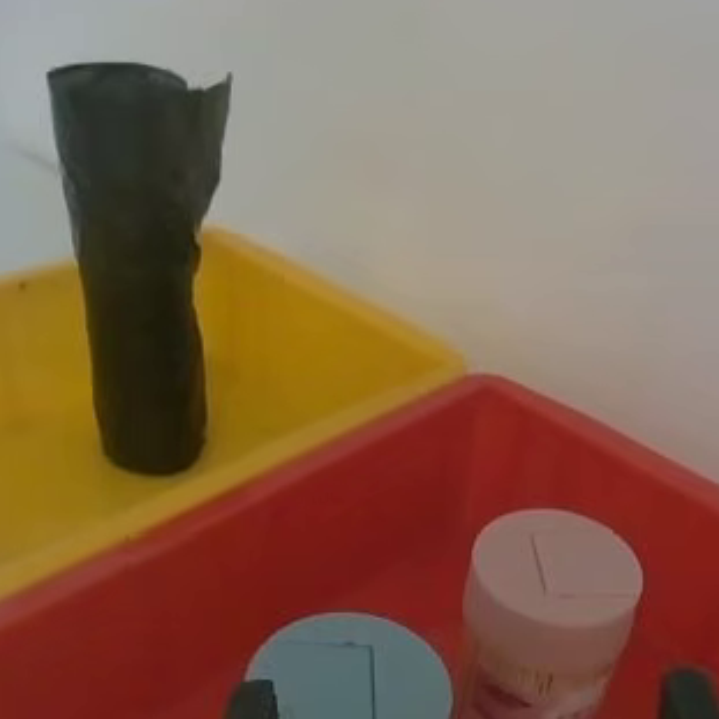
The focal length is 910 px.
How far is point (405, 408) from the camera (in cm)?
31.9
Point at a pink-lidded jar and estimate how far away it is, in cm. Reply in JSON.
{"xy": [551, 599], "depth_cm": 22.8}
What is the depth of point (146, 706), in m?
0.27
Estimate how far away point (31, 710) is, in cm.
24.0
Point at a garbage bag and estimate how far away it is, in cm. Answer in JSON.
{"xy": [139, 137], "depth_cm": 28.2}
